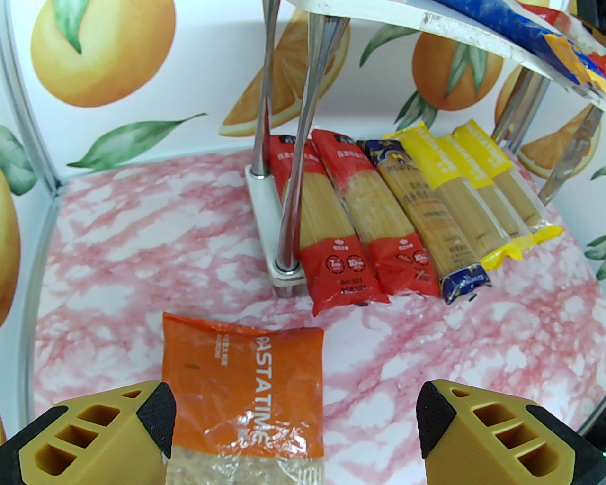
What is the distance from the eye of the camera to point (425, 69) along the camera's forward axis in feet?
1.761

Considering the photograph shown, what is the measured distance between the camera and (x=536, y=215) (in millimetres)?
405

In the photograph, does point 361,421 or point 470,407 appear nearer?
point 470,407

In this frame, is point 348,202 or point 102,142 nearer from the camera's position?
point 348,202

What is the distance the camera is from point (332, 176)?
16.37 inches

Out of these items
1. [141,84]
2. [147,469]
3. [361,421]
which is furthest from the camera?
[141,84]

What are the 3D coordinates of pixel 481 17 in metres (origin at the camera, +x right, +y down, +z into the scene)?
(0.166, -0.201, 0.184)

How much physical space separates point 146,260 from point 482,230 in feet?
1.536

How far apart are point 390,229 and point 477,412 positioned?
305 millimetres

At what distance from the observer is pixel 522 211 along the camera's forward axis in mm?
422

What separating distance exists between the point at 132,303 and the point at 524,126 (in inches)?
39.74

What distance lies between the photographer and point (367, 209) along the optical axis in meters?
0.375

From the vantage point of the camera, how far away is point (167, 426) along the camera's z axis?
3.32 inches

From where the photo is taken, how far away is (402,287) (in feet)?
1.009

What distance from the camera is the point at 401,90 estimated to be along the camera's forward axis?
57.4cm

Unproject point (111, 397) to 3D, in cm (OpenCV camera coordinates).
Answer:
(-5.2, 4.4, 7.2)

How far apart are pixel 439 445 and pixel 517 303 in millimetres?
487

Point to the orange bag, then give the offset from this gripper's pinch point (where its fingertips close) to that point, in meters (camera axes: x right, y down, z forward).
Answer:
(242, 378), offset (-0.046, 0.087, 0.202)
